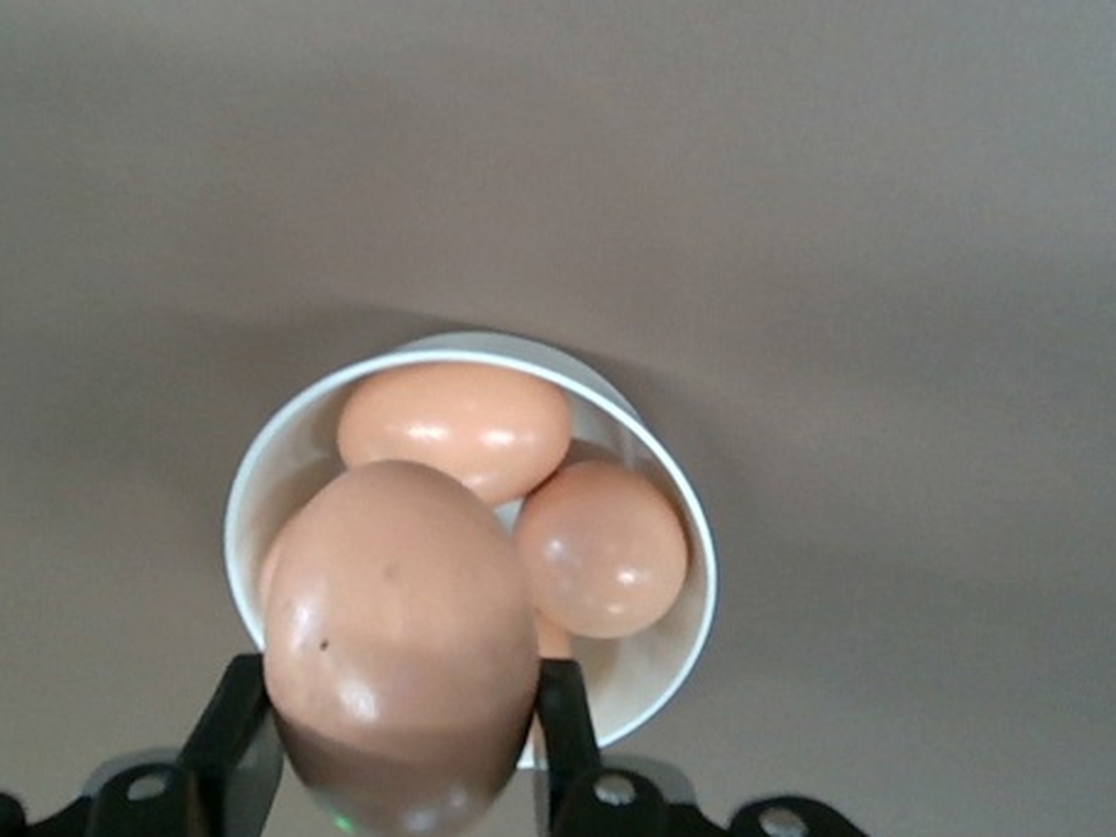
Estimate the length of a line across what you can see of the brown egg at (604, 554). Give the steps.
Real size ≈ 4.1 cm
Opposite edges: (575, 465), (630, 632)
Size in the image = √((630 - 575)² + (632 - 465)²) = 176 px
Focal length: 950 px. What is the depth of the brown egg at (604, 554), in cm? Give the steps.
Distance from the camera = focal length × real size / size in the image = 950 × 4.1 / 176 = 22.1 cm
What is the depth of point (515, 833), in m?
0.318
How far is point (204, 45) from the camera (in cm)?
23.5
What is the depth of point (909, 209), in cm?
22.6
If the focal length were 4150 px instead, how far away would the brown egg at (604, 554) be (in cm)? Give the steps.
Distance from the camera = focal length × real size / size in the image = 4150 × 4.1 / 176 = 96.7 cm
